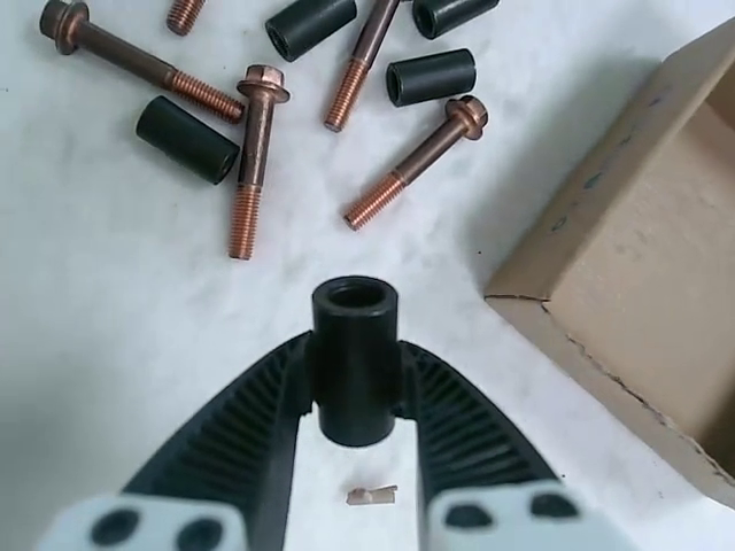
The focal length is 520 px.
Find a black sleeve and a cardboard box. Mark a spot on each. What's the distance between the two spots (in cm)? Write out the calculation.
Black sleeve: pixel (354, 346), depth ≈ 11.8 cm
Cardboard box: pixel (643, 230), depth ≈ 24.4 cm
Offset in the image plane ≈ 13.5 cm
Depth offset = 24.4 − 11.8 = 12.6 cm
Total distance = √(offset in the image plane² + depth offset²) = √(13.5² + 12.6²) = 18.5 cm
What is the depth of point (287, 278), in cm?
21.4
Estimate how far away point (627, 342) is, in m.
0.24
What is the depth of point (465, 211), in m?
0.23
